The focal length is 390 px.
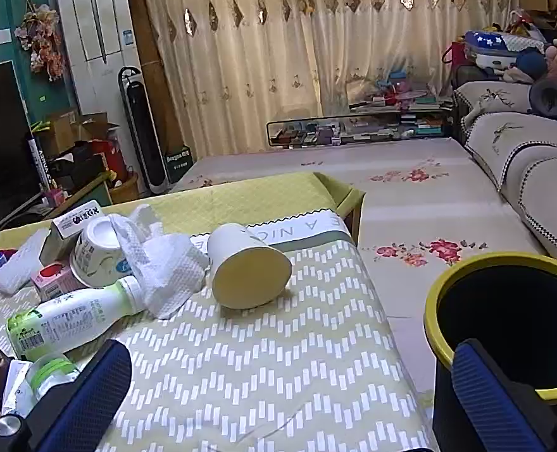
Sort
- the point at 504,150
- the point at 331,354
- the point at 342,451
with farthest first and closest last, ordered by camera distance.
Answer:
the point at 504,150, the point at 331,354, the point at 342,451

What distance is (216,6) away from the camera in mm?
2674

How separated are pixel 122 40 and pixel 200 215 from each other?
254.9 cm

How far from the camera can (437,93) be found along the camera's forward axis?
2677 mm

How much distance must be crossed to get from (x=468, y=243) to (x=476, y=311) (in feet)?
3.19

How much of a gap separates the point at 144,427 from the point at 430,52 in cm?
304.2

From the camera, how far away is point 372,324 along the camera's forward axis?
343 millimetres

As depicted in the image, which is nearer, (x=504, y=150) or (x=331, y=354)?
(x=331, y=354)

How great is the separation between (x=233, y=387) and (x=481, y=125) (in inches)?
78.74

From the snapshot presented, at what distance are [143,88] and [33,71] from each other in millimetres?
840

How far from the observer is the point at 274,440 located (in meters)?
0.25

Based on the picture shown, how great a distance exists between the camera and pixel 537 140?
139.1 cm

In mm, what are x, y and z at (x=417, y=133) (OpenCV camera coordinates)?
(945, -637, 2491)

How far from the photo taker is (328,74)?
2910 mm

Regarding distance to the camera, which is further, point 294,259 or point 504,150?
point 504,150

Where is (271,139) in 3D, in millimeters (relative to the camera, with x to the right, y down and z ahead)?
(-57, -652, 2878)

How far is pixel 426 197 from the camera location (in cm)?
173.4

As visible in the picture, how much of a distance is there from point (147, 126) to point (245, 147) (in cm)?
87.3

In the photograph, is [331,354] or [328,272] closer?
[331,354]

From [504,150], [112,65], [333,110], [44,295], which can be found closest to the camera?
[44,295]

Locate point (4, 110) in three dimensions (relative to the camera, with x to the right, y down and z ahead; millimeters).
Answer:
(-1592, -681, 1776)

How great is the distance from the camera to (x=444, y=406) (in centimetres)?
40.9

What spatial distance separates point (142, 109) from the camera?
2.53 metres
